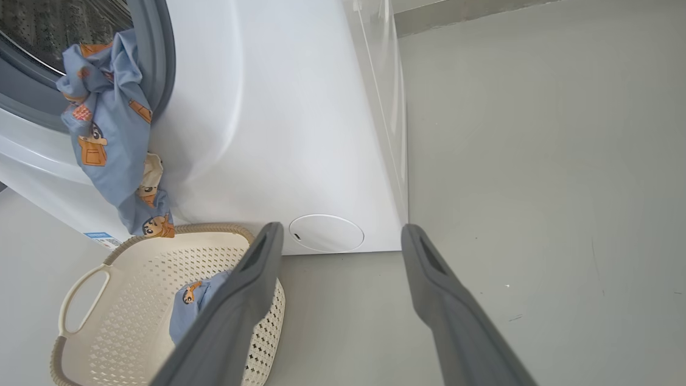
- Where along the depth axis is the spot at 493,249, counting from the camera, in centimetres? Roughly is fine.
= 42
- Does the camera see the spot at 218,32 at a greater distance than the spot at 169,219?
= no
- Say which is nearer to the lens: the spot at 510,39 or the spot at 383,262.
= spot at 383,262
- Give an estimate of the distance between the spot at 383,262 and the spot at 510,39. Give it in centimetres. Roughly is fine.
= 62
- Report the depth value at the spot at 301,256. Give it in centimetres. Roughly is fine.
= 50
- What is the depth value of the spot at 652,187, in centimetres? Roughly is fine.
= 40
